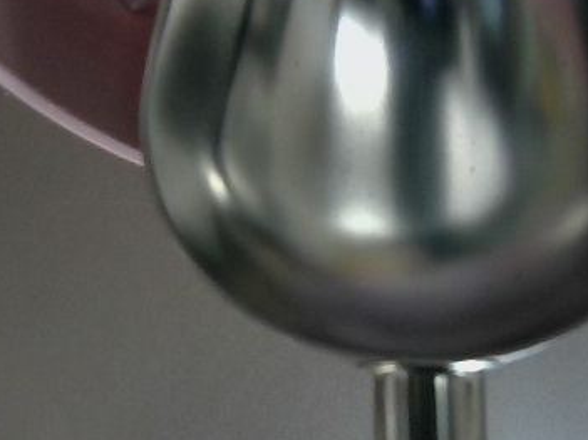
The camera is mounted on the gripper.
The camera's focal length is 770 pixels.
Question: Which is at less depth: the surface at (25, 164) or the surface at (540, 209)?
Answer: The surface at (540, 209)

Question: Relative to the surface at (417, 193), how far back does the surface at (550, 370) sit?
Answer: Approx. 21.3 cm

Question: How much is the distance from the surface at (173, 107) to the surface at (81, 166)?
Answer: Approx. 13.9 cm

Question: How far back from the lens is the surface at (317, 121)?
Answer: Approx. 11.9 cm

